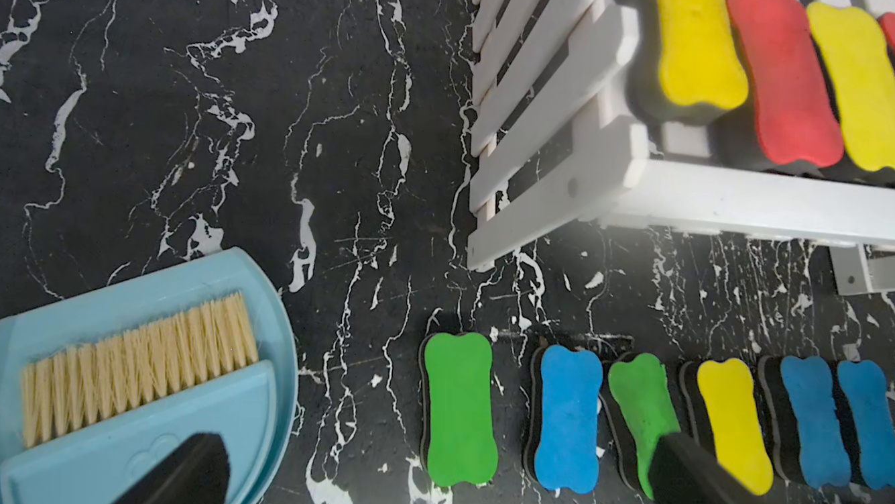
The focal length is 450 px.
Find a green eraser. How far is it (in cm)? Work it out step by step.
Position in the image: (458, 448)
Edges: (426, 411), (490, 407)
Apparent size = sqrt((490 - 426)^2 + (411 - 407)^2) = 64 px
True size ≈ 3.5 cm
Depth = focal length * true size / apparent size = 450 * 3.5 / 64 = 24.6 cm
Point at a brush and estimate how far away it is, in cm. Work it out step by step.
Position in the image: (96, 381)
Edges: (120, 333), (146, 403)
Apparent size = sqrt((146 - 120)^2 + (403 - 333)^2) = 75 px
True size ≈ 3.6 cm
Depth = focal length * true size / apparent size = 450 * 3.6 / 75 = 21.6 cm
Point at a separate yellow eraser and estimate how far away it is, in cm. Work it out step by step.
Position in the image: (882, 140)
Edges: (844, 8), (890, 167)
Apparent size = sqrt((890 - 844)^2 + (167 - 8)^2) = 166 px
True size ≈ 6.7 cm
Depth = focal length * true size / apparent size = 450 * 6.7 / 166 = 18.2 cm
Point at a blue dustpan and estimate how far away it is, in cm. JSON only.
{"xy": [29, 336], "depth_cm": 22.5}
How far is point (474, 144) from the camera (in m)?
0.30
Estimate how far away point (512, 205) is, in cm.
21.5
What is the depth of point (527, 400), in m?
0.27
